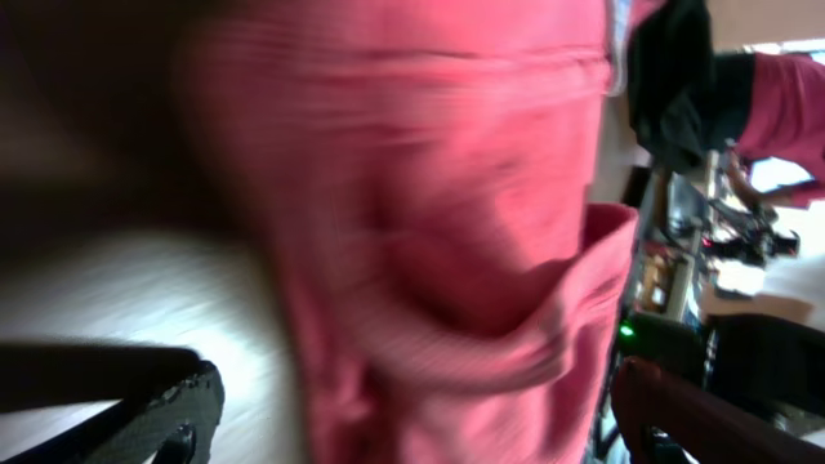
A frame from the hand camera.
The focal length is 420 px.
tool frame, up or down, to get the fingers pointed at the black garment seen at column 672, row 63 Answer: up
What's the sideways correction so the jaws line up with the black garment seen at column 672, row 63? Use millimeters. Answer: right: 222
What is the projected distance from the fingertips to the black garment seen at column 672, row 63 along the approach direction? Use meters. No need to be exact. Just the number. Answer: 0.32
